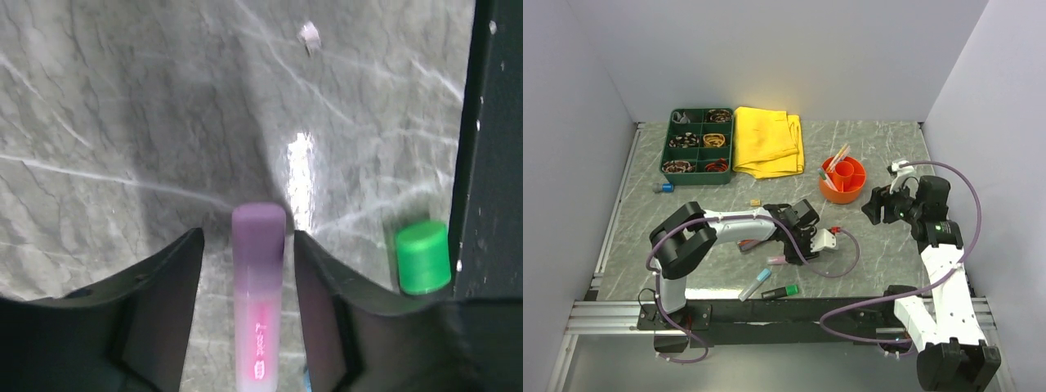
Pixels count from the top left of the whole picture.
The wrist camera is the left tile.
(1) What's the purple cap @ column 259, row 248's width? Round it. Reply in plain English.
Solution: The real width of the purple cap @ column 259, row 248 is roughly 1 in.
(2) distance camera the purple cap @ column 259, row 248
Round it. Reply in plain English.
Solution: The camera sees the purple cap @ column 259, row 248 at a depth of 5 in.
